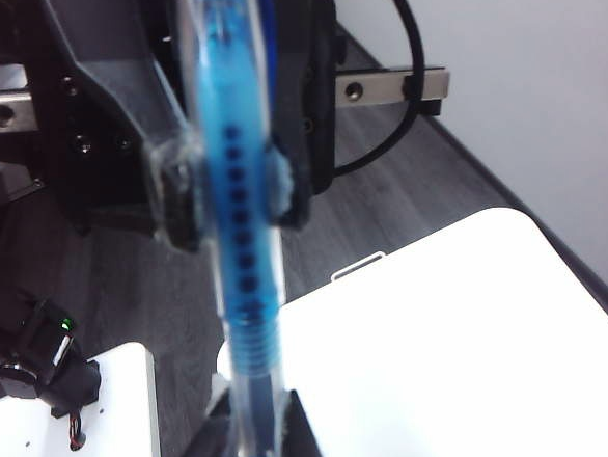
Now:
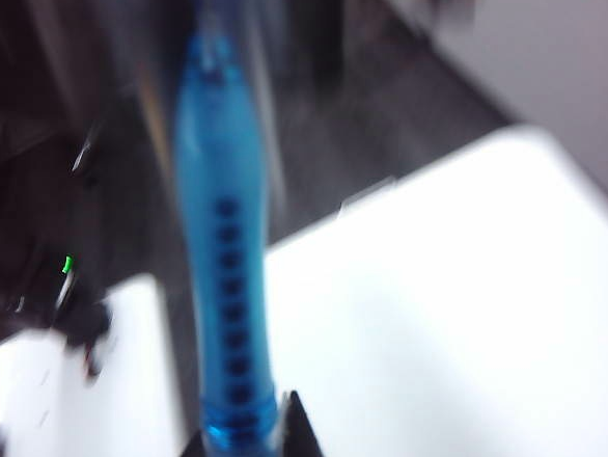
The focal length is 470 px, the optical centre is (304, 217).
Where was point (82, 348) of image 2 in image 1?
[69, 407]
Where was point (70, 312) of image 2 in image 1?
[60, 371]
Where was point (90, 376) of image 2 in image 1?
[75, 437]
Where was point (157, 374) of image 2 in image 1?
[143, 435]
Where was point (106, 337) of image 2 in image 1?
[93, 396]
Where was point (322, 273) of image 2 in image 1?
[309, 333]
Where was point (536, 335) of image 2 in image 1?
[516, 398]
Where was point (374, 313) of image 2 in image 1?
[360, 373]
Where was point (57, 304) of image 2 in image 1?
[49, 363]
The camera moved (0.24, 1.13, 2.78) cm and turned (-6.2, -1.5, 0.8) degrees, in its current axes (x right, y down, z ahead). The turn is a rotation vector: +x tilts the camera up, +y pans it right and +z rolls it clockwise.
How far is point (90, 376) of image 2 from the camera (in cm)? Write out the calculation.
Match in image 1: (75, 437)
Lens distortion: small
With the camera's turn undone = (75, 437) rotated by (6.2, 1.5, -0.8) degrees = (102, 378)
Disparity in x = 102 - 90 = 12 px
Pixels from centre = 102 - 304 = -202 px
Depth = (focal length * move right - pixels from centre * move ahead) / disparity = (470 * 0.24 - (-202) * 2.78) / 12 = (112.8 - (-561.56)) / 12 = 674.36 / 12 = 56.2 cm
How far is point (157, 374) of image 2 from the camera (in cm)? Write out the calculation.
Match in image 1: (143, 435)
Lens distortion: small
With the camera's turn undone = (143, 435) rotated by (6.2, 1.5, -0.8) degrees = (166, 376)
Disparity in x = 166 - 157 = 9 px, too small to triangulate
Estimated depth: about 52.7 cm
